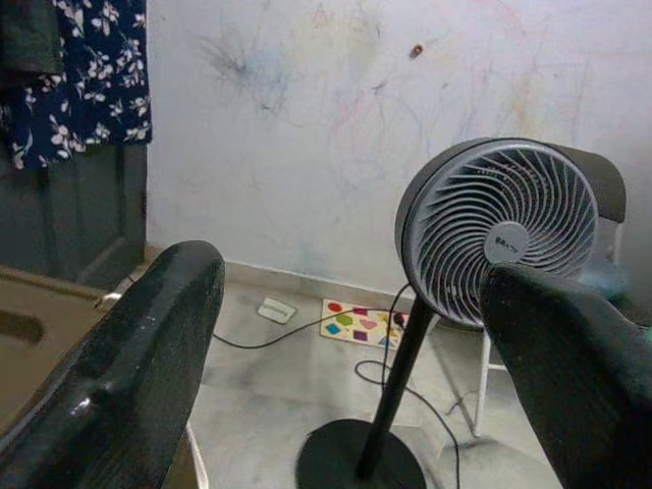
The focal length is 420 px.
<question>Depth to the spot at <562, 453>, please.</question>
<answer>The camera is 71 millimeters from the spot at <562, 453>.</answer>
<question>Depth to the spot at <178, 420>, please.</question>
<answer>The camera is 74 millimeters from the spot at <178, 420>.</answer>
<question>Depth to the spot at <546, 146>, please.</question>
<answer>The camera is 504 millimeters from the spot at <546, 146>.</answer>
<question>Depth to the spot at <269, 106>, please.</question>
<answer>The camera is 1149 millimeters from the spot at <269, 106>.</answer>
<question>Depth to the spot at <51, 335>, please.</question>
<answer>The camera is 212 millimeters from the spot at <51, 335>.</answer>
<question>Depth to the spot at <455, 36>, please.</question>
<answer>The camera is 1059 millimeters from the spot at <455, 36>.</answer>
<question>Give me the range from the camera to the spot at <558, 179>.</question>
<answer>Somewhere near 516 millimeters.</answer>
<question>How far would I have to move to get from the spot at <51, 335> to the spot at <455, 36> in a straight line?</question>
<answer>I get 1132 millimeters.</answer>
